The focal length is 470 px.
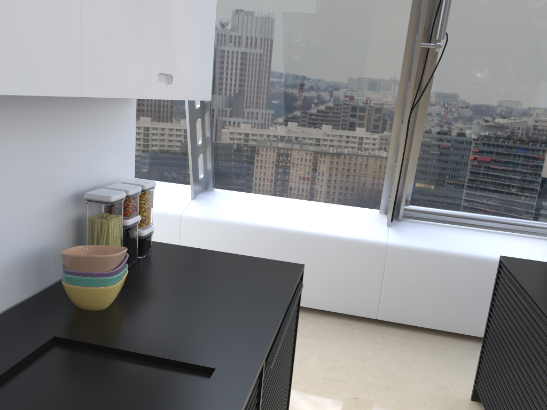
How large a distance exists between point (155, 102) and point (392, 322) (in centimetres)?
251

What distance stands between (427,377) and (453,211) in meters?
1.27

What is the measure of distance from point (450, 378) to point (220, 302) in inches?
74.6

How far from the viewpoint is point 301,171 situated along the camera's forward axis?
378 cm

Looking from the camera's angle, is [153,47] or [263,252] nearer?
[153,47]

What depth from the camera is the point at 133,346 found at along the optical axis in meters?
1.31

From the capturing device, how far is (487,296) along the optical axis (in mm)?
3241

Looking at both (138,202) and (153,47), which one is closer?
(153,47)

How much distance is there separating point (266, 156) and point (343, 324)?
1417mm

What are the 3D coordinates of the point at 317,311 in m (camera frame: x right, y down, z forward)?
(0.34, 0.81, 3.61)

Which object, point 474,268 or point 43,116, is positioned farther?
point 474,268

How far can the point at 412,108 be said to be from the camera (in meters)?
3.12

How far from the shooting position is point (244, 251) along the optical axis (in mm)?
3543

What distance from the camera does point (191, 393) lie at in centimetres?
116

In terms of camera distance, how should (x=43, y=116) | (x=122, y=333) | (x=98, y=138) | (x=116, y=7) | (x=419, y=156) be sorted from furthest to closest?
(x=419, y=156)
(x=98, y=138)
(x=43, y=116)
(x=122, y=333)
(x=116, y=7)

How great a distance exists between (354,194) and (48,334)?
9.17 feet

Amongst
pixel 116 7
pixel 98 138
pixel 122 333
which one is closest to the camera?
pixel 116 7

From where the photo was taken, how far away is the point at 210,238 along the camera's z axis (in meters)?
3.58

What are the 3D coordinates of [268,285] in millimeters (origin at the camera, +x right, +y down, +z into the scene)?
(-19, 310, 1813)

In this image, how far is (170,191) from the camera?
388 cm

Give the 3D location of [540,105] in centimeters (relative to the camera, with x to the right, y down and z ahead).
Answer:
(178, -66, 316)

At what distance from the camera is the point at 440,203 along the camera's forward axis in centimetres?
364

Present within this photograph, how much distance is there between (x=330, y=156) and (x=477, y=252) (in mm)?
1260
